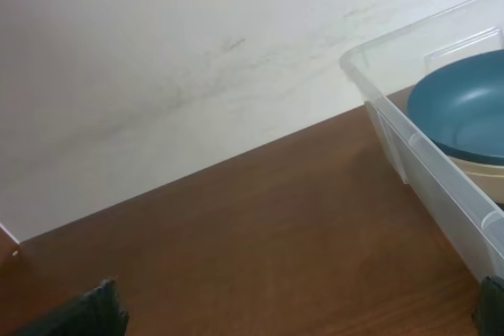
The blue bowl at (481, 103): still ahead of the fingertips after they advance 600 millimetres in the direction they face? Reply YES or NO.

NO

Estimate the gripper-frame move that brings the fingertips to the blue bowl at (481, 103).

right 195 millimetres, down 42 millimetres, forward 321 millimetres

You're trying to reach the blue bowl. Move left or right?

right

